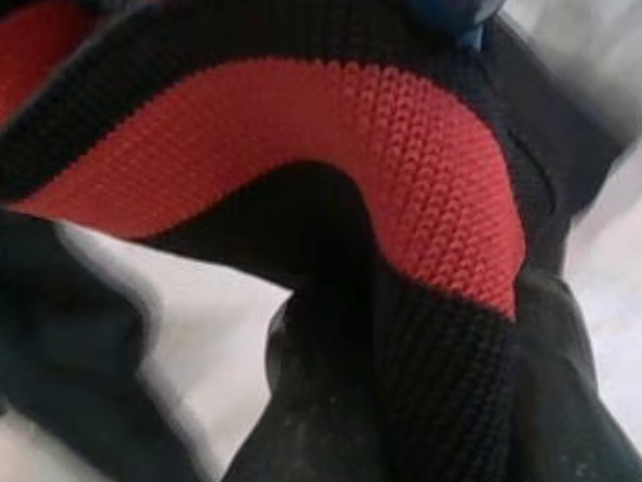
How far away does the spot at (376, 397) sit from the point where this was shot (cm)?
6.3 cm
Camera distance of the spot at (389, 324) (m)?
0.060 m
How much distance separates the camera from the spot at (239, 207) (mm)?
74 mm
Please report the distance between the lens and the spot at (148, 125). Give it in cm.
6.4 cm
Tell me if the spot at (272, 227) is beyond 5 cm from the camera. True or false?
true
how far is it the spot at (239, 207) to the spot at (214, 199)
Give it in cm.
0.3 cm
